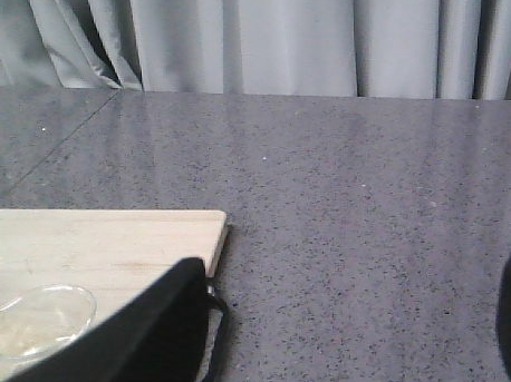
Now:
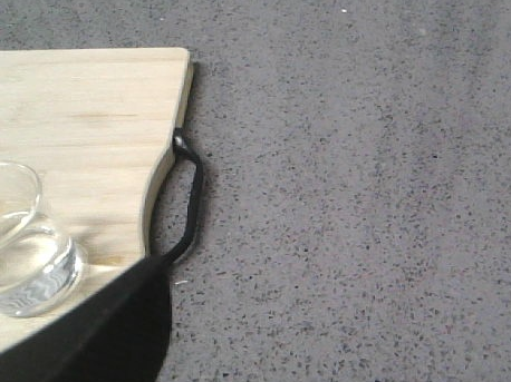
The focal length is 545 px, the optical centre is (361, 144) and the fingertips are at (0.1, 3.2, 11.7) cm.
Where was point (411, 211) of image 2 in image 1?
[424, 363]
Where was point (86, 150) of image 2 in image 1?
[126, 294]
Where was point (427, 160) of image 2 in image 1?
[440, 316]
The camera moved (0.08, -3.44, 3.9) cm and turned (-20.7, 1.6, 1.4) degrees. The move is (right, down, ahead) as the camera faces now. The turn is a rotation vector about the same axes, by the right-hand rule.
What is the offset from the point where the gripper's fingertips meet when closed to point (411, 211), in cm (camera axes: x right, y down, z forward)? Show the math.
Match in image 1: (424, 363)
Lens distortion: small
Corrected for the turn = (424, 363) rotated by (20.7, -1.6, -1.4) degrees = (407, 154)
Disparity in y = 154 - 211 = -57 px
Pixels from centre = 154 - 144 = 10 px
Depth = (focal length * move down - pixels from centre * move ahead) / disparity = (545 * (-3.44) - 10 * 3.9) / (-57) = (-1874.8 - 39) / (-57) = -1913.8 / (-57) = 33.6 cm
Right of the camera = (x - centre x) * depth / focal length = (411 - 361) * 33.6 / 545 = 3.1 cm
Down from the camera = (y - centre y) * depth / focal length = (211 - 144) * 33.6 / 545 = 4.1 cm
From the fingertips = (right, down, depth) - fingertips = (3.1, 4.1, 33.6) - (0.1, 3.2, 11.7) = (3.0, 0.9, 21.9) cm
Between the fingers? no
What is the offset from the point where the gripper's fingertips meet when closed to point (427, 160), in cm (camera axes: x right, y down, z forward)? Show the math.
Match in image 1: (440, 316)
Lens distortion: small
Corrected for the turn = (440, 316) rotated by (20.7, -1.6, -1.4) degrees = (423, 112)
Disparity in y = 112 - 160 = -48 px
Pixels from centre = 112 - 144 = -32 px
Depth = (focal length * move down - pixels from centre * move ahead) / disparity = (545 * (-3.44) - (-32) * 3.9) / (-48) = (-1874.8 - (-124.8)) / (-48) = -1750 / (-48) = 36.5 cm
Right of the camera = (x - centre x) * depth / focal length = (427 - 361) * 36.5 / 545 = 4.4 cm
Down from the camera = (y - centre y) * depth / focal length = (160 - 144) * 36.5 / 545 = 1.1 cm
From the fingertips = (right, down, depth) - fingertips = (4.4, 1.1, 36.5) - (0.1, 3.2, 11.7) = (4.3, -2.1, 24.8) cm
Between the fingers? no
